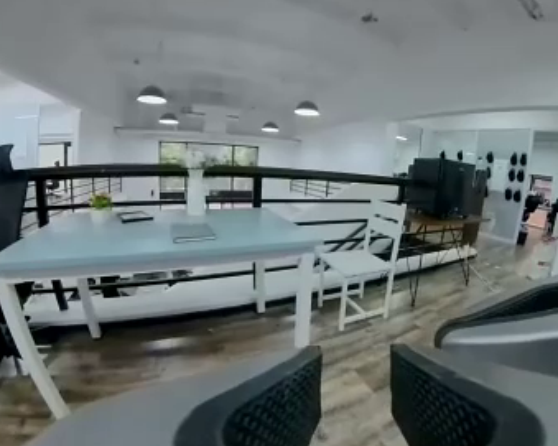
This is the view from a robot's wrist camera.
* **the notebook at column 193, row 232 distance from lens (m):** 1.0
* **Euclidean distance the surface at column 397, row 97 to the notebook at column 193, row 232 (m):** 4.6
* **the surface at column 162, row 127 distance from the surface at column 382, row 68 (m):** 5.8
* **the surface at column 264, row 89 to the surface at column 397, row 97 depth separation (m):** 2.0
